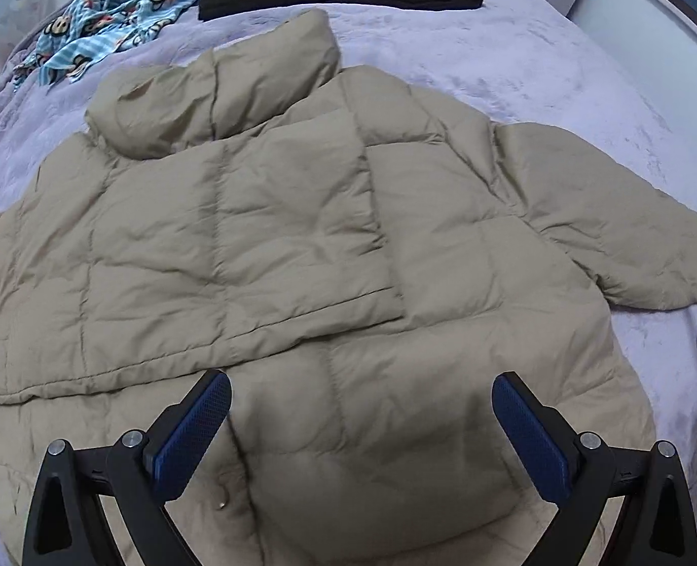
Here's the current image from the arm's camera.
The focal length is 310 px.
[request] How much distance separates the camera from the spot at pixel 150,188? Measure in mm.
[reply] approx. 165 mm
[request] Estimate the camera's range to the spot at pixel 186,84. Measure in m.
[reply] approx. 0.179 m
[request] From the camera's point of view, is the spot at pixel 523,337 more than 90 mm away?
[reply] yes
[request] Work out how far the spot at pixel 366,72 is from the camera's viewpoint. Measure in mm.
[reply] approx. 205 mm
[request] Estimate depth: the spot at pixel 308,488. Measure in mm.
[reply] approx. 125 mm
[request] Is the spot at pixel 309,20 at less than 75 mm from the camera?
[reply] no
